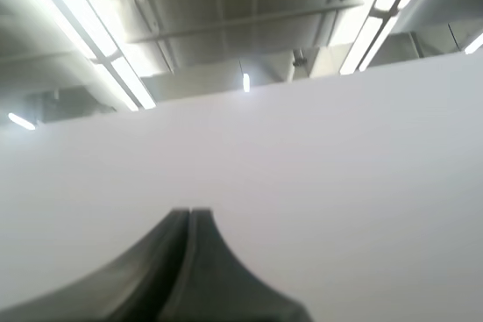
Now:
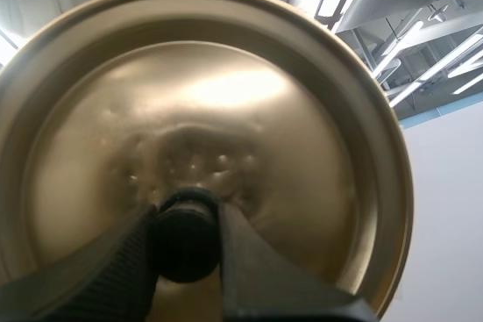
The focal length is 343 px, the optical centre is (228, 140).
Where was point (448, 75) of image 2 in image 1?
out of view
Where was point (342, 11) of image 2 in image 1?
[399, 6]
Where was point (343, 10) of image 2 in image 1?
[401, 4]
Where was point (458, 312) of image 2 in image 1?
[443, 221]
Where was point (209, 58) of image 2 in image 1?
out of view
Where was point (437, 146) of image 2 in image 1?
[451, 77]
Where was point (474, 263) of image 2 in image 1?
[468, 183]
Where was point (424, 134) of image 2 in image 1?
[440, 65]
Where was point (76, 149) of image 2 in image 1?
out of view
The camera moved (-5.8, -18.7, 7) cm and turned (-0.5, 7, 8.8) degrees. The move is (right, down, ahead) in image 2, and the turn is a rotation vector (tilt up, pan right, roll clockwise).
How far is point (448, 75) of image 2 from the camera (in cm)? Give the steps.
Same point in image 1: out of view, so can't triangulate
Estimated depth ~ 539.1 cm
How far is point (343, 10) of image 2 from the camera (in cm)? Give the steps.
Same point in image 1: (401, 4)
Lens distortion: small
With the camera's turn undone = (401, 4) rotated by (0.5, -7, -8.8) degrees = (330, -14)
Shift in y = -14 - 10 = -24 px
Pixels from centre = -14 - 140 = -154 px
Depth = (focal length * move down - pixels from centre * move ahead) / shift = (343 * (-18.7) - (-154) * 7) / (-24) = (-6414.1 - (-1078)) / (-24) = -5336.1 / (-24) = 222.3 cm
